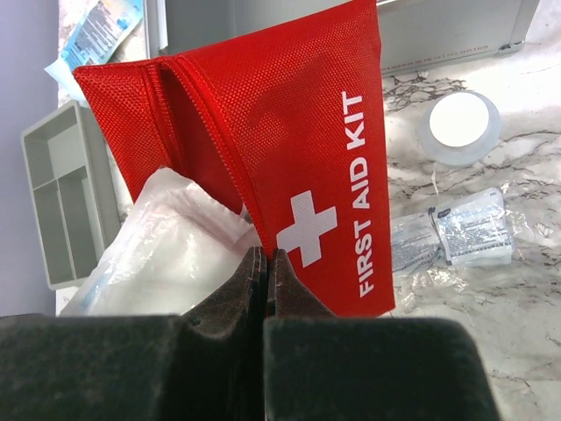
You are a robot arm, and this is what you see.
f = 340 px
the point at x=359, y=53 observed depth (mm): 150
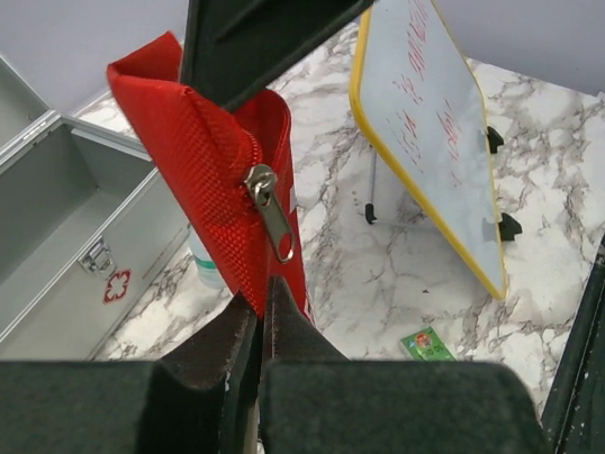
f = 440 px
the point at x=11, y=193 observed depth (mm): 455
